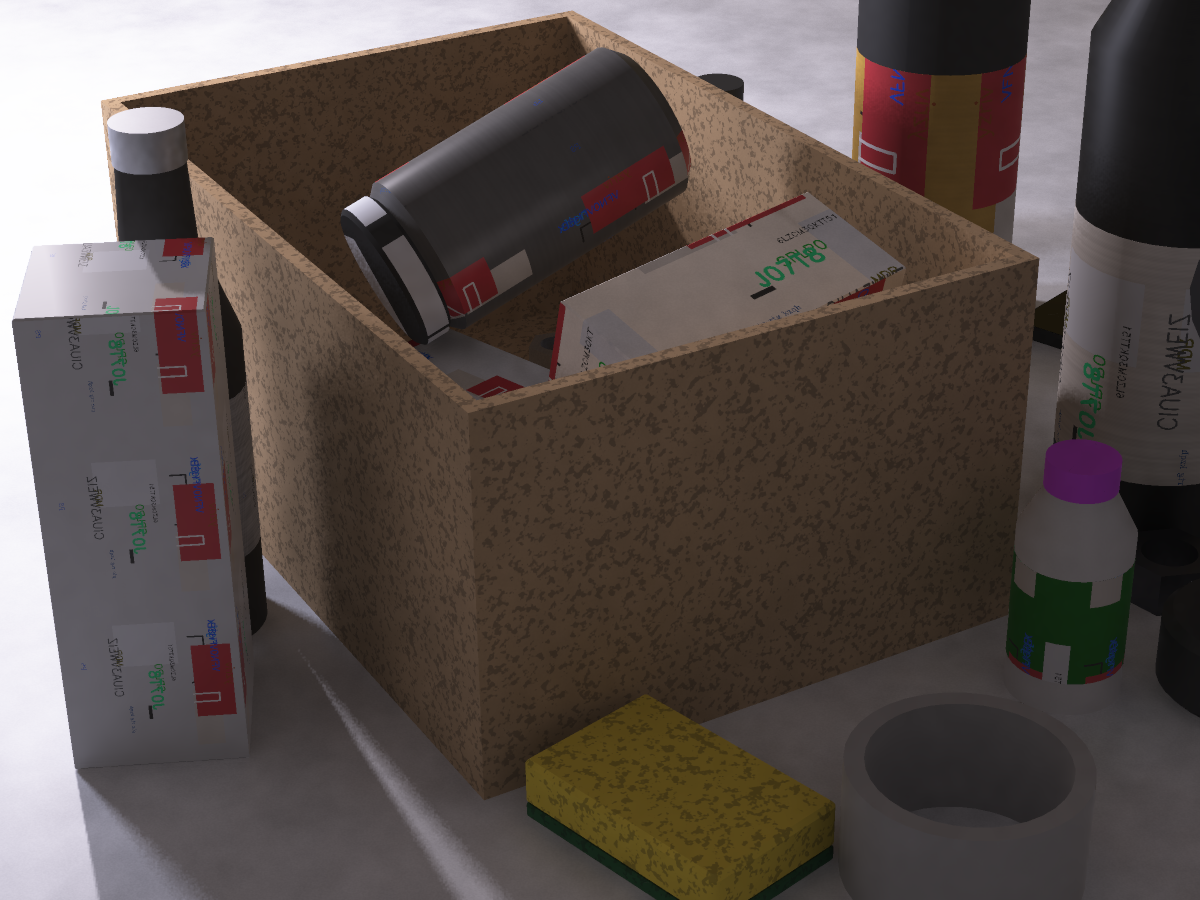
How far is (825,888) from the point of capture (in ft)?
2.85

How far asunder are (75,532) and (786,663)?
0.29 meters

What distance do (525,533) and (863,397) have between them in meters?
0.15

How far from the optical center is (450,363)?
1.04 meters

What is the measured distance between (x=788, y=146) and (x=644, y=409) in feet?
0.81

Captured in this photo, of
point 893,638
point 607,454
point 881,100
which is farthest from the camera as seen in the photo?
point 881,100

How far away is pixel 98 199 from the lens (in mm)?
1465

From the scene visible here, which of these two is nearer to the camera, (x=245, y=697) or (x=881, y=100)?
(x=245, y=697)

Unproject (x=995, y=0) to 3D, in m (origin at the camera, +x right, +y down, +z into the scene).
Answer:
(0.197, -0.224, 1.176)

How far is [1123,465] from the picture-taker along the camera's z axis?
3.450 feet

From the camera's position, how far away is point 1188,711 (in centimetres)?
96.6

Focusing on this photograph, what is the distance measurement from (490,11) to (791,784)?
102.8 centimetres

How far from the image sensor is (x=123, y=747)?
3.068ft

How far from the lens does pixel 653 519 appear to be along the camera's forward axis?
903mm

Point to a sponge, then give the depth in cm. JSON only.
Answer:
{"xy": [679, 807], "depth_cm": 86.9}

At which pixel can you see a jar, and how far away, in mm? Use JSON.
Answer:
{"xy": [518, 194], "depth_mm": 1016}

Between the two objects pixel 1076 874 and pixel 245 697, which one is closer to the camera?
pixel 1076 874

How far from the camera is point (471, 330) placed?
1283 mm

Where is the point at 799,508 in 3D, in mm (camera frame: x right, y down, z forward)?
(80, 23, 940)
